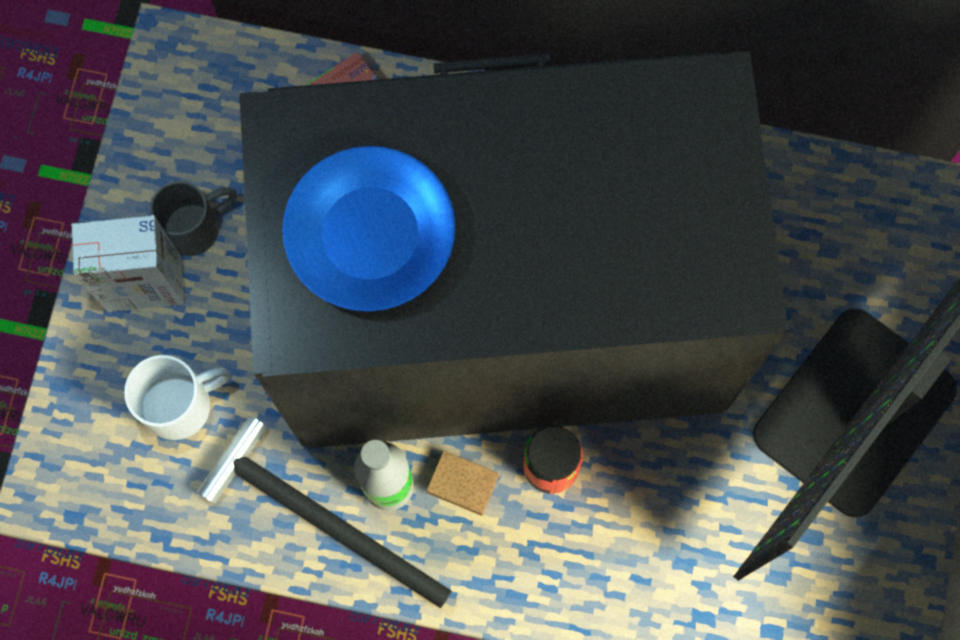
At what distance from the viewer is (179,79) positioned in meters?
2.063

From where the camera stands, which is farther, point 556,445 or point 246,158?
point 556,445

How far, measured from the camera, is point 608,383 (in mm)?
1719

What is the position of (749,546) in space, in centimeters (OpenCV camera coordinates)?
(32.1, 27.0, 190.9)

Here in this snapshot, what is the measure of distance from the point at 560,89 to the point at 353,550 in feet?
2.032

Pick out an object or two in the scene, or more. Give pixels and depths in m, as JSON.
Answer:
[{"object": "box", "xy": [462, 483], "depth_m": 1.906}, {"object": "mug", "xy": [171, 396], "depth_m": 1.955}]

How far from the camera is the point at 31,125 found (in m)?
3.037

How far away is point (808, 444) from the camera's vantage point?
6.329ft

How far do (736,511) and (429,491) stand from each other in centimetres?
36.9

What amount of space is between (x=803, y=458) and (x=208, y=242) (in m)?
0.774

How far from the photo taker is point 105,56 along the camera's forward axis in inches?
120.92

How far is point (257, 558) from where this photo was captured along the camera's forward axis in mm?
1910

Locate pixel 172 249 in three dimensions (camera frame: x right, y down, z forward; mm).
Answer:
(-373, -85, 1942)

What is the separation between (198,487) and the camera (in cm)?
193.1

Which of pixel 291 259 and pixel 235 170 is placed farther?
pixel 235 170

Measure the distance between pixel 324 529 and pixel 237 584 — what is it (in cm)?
12.3

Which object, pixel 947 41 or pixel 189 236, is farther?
pixel 947 41

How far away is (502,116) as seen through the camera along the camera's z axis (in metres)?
1.613
